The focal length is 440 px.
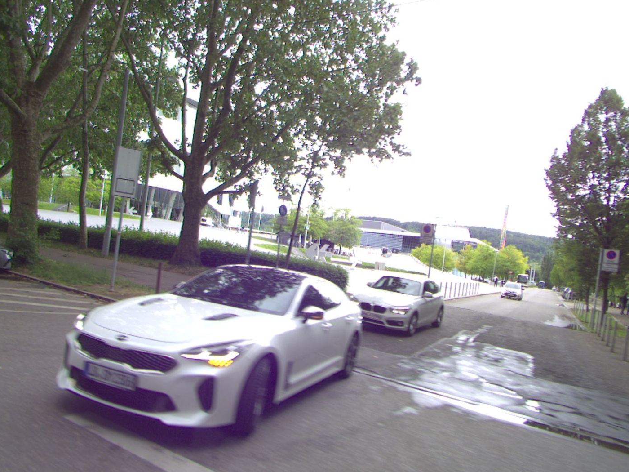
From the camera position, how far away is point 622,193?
23.4 meters

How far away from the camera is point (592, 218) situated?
2235 cm

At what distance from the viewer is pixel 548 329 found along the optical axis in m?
16.7

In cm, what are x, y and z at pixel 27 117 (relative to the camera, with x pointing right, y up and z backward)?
(-897, 357, -1409)

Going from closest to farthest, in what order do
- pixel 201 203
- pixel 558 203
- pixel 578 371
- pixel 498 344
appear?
1. pixel 578 371
2. pixel 498 344
3. pixel 201 203
4. pixel 558 203

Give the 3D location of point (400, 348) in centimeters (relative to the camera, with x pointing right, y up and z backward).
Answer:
(183, -230, -936)

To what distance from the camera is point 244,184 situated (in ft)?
71.5

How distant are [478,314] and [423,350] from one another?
10.2 meters

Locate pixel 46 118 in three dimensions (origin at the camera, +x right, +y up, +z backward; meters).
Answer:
(-21.50, 9.05, -36.06)

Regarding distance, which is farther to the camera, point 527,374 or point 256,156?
point 256,156

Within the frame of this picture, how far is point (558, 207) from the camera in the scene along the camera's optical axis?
2446 cm

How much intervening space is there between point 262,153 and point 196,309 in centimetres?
1774

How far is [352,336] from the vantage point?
620 centimetres

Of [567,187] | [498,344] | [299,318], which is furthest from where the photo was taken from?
[567,187]

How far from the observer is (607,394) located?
7621 millimetres

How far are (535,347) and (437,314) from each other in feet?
8.85

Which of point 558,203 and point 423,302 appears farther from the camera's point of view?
point 558,203

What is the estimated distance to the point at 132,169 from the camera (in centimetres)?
1157

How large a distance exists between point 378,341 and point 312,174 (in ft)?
30.5

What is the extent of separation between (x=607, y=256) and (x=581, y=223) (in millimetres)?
5179

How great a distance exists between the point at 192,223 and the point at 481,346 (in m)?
13.7

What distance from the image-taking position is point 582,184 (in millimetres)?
21736

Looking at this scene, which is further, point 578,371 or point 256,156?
point 256,156
